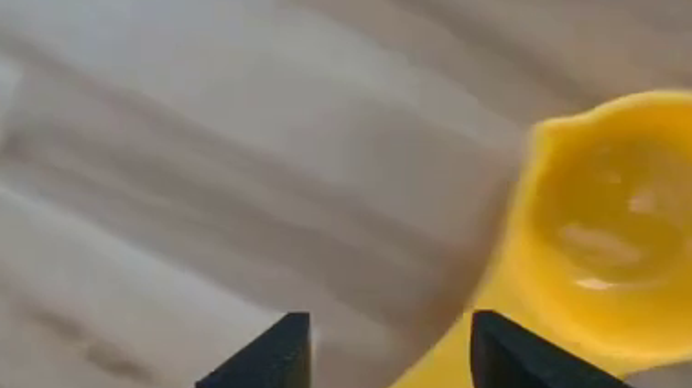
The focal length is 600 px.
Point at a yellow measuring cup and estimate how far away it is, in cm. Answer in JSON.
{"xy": [650, 258], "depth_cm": 18.7}
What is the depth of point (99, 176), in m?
0.23
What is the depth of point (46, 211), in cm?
23.4
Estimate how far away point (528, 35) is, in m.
0.19
